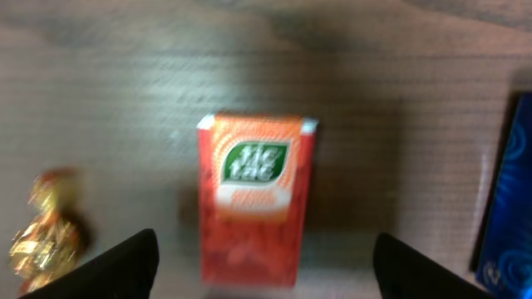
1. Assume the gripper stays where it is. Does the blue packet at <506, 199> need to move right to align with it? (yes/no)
No.
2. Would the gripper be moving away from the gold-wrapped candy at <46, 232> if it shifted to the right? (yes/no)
Yes.
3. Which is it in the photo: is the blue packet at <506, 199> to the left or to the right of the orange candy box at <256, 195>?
Right.
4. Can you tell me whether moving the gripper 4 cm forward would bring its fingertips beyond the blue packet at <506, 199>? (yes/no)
Yes.
